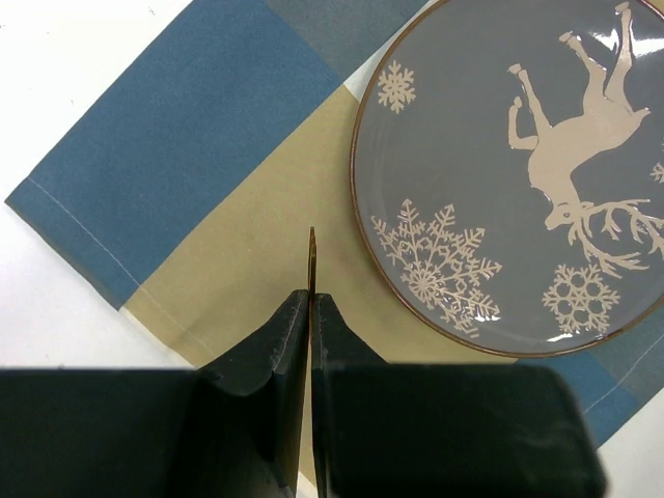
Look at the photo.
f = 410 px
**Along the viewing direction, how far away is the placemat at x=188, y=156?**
~228 mm.

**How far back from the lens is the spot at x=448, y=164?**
~233 mm.

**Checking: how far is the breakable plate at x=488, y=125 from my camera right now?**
~232 mm.

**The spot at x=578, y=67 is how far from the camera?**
~230 mm.

